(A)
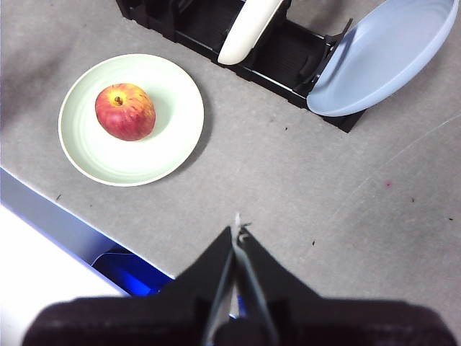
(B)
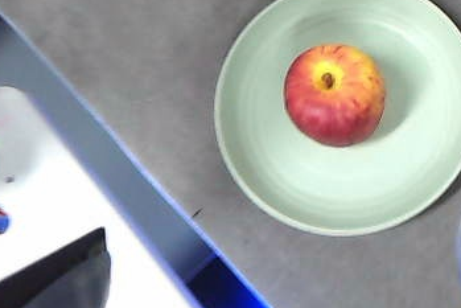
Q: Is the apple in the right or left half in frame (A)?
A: left
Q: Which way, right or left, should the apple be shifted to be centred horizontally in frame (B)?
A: left
